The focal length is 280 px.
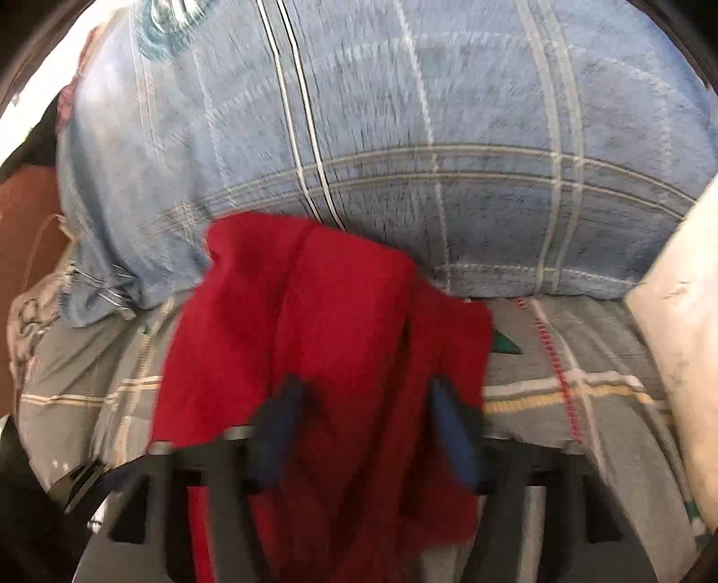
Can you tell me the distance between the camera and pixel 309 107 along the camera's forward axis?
5.22 inches

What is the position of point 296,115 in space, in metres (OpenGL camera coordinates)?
(-0.041, 0.118, -0.137)

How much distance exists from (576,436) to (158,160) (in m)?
0.382

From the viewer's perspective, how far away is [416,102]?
11.6 cm

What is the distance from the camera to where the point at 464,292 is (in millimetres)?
199

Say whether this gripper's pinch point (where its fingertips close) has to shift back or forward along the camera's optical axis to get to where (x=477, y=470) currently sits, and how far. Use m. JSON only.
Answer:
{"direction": "back", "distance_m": 0.069}

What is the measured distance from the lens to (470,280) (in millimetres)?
187

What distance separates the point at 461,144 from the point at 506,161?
26 millimetres

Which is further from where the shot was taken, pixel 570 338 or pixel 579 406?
pixel 570 338

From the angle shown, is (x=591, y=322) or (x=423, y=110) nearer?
(x=423, y=110)

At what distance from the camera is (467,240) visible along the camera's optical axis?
16.1 cm

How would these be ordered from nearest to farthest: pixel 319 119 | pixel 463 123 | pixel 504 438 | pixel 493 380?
pixel 504 438 → pixel 463 123 → pixel 319 119 → pixel 493 380

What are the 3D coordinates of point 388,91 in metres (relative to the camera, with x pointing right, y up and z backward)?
(0.013, 0.117, -0.117)

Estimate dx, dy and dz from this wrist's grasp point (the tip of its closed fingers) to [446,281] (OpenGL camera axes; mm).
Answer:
(59, 55, -65)

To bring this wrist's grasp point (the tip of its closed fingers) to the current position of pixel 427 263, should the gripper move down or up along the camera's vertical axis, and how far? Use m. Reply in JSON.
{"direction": "up", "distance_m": 0.066}

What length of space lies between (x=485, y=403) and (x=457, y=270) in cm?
9.1

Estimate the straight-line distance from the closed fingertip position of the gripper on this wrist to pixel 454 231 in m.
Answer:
0.103

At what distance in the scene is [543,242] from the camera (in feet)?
0.470

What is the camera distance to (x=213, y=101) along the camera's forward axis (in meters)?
0.138

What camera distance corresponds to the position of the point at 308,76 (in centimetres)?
12.0

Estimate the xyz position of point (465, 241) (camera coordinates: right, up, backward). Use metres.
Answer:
(0.063, 0.041, -0.162)

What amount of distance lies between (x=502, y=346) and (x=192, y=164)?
275 millimetres

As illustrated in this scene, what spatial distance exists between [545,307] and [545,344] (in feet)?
0.105

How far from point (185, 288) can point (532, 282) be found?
35.1 centimetres

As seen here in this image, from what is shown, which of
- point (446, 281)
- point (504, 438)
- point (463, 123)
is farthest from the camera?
point (446, 281)

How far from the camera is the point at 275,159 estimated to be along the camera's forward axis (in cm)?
15.7

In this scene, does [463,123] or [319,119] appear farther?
[319,119]
